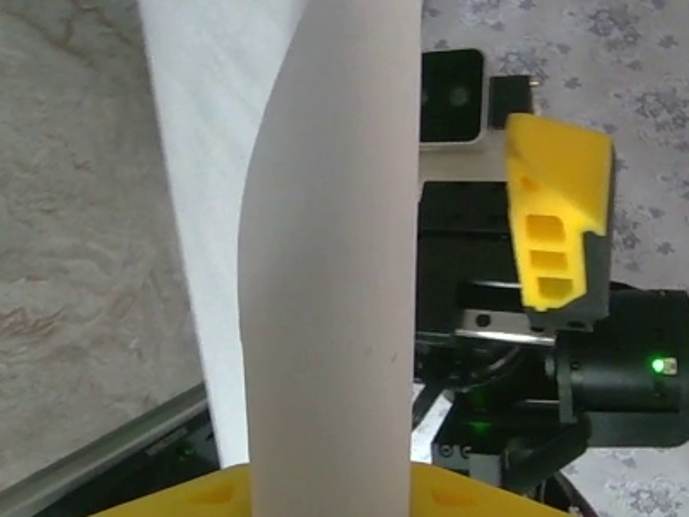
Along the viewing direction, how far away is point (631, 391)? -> About 0.299 m.
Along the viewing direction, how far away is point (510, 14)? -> About 0.640 m.
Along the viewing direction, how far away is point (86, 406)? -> About 0.325 m.
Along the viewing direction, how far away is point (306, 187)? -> About 0.062 m.
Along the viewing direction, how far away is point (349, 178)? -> About 0.063 m.
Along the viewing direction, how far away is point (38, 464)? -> About 0.306 m.
